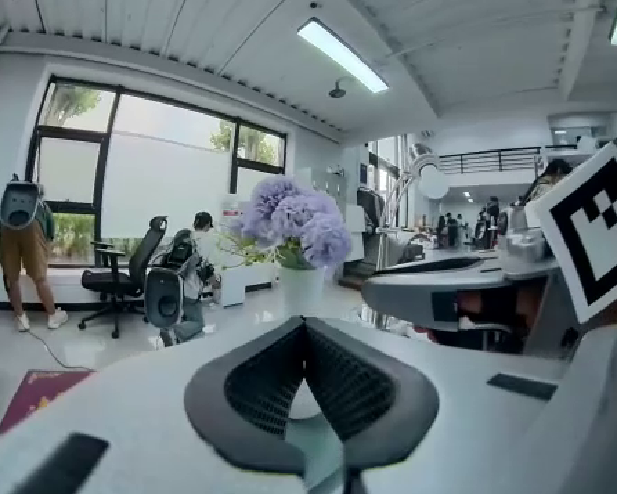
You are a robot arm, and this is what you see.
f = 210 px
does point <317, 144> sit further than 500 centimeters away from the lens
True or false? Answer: false
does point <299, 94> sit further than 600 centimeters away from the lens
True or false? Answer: false
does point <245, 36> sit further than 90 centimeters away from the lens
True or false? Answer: true
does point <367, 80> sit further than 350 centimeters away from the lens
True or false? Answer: false
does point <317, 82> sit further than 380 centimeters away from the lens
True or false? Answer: false
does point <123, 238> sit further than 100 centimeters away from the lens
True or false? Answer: true
